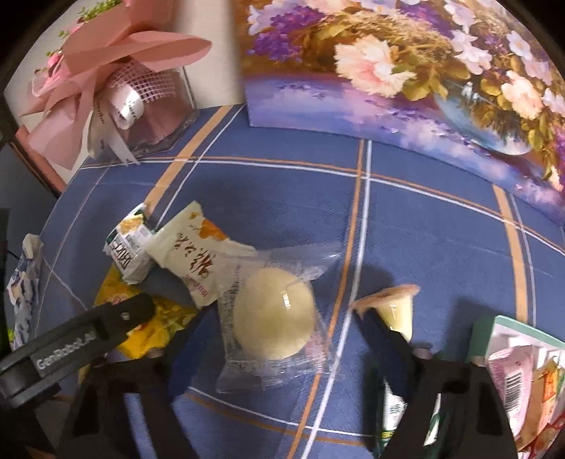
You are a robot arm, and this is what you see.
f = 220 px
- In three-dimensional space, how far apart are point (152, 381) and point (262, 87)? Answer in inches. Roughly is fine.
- The distance separating point (152, 381) and point (262, 87) is roughly 11 in.
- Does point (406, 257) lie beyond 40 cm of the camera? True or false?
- false
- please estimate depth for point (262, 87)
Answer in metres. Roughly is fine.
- From where the picture was taken, point (262, 87) is about 0.21 m away.
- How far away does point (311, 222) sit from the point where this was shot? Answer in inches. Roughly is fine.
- Point (311, 222) sits 7 in from the camera.
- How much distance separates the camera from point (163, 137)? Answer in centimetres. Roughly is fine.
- The camera sees point (163, 137) at a depth of 26 cm.
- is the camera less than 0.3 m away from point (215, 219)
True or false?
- true
